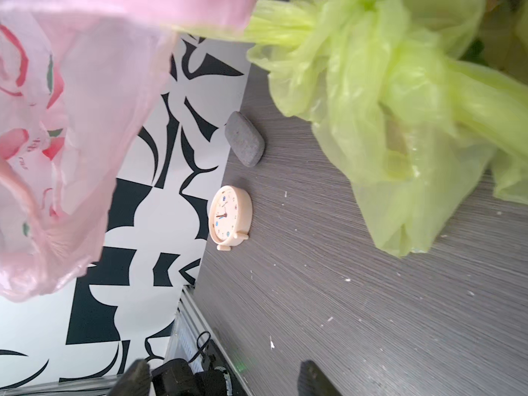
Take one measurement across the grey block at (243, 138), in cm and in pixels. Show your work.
Actual size ≈ 6.8 cm
Edges: (231, 148), (256, 129)
Apparent size = √((256 − 231)² + (148 − 129)²) = 31 px
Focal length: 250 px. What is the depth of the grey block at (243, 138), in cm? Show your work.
Depth = focal length × actual size / apparent size = 250 × 6.8 / 31 = 54.8 cm
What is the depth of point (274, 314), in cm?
44.1
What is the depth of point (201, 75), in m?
0.629
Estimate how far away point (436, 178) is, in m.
0.159
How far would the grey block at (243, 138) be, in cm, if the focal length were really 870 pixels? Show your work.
Depth = focal length × actual size / apparent size = 870 × 6.8 / 31 = 190.8 cm
